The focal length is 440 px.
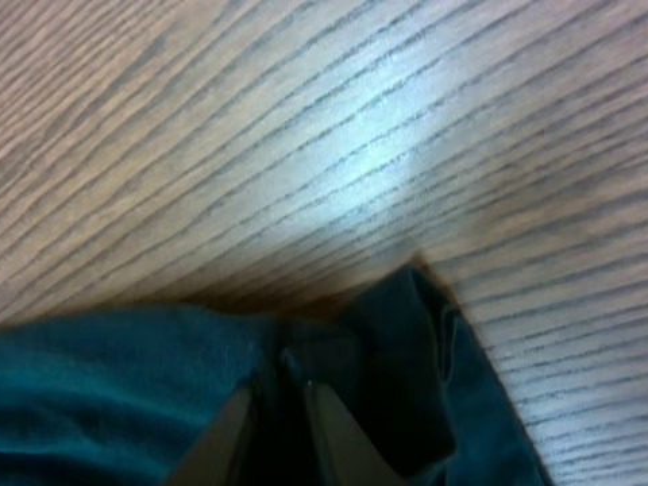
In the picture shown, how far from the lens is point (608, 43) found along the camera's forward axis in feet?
0.450

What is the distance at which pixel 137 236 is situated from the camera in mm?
189

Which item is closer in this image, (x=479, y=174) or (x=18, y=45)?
(x=479, y=174)

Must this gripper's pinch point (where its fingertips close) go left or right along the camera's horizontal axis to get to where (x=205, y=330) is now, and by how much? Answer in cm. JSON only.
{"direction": "left", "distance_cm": 4.1}

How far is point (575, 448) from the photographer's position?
6.47 inches

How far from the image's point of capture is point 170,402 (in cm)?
19.1

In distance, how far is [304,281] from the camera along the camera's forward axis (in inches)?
6.89

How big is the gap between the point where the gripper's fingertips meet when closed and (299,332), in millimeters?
80

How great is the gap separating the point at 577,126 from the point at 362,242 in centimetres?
7.7

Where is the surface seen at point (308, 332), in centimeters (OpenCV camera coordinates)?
(-0.7, 3.5, 17.3)

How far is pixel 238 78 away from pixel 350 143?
50mm

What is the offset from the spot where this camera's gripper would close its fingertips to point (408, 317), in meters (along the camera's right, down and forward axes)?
(0.040, -0.007, 0.070)

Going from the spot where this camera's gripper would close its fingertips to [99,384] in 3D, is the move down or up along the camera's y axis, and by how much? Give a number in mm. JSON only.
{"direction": "down", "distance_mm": 33}

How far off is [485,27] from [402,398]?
0.130 meters

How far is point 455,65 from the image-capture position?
0.147 meters

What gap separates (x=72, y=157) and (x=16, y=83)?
44mm

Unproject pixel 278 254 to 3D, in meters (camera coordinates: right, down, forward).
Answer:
(-0.019, 0.005, 0.175)

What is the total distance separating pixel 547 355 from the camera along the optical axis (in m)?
0.160

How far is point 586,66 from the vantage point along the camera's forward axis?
0.139 meters

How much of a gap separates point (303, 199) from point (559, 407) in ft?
0.387

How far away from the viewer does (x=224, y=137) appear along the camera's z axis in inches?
6.69

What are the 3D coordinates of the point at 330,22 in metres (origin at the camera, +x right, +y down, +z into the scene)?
(0.002, -0.077, 0.153)

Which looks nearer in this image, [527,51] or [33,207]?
[527,51]

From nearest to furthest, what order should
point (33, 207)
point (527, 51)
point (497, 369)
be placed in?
point (527, 51) < point (497, 369) < point (33, 207)

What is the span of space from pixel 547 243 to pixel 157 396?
0.169m

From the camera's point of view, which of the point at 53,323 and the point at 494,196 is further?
the point at 53,323

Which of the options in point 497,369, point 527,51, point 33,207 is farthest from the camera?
point 33,207
